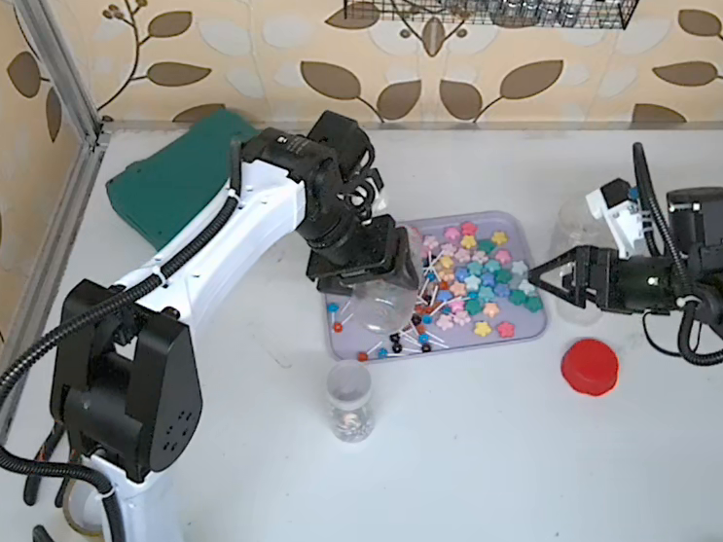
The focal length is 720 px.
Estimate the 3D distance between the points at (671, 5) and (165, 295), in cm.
89.5
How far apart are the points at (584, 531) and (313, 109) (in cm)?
76.0
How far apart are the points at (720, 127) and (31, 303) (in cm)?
116.2
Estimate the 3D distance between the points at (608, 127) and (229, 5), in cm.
67.9
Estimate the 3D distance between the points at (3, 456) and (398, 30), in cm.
82.5
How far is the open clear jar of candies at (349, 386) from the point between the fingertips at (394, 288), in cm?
12.7
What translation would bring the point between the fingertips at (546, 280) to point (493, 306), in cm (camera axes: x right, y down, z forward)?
-4.1, 5.1, 14.3
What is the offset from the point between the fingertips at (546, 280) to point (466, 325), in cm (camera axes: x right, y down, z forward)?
-8.1, 7.5, 12.5
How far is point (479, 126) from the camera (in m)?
1.26
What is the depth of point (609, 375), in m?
0.92
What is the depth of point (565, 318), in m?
0.99
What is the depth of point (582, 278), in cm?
75.8
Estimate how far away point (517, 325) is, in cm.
97.9
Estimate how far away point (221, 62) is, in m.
1.16
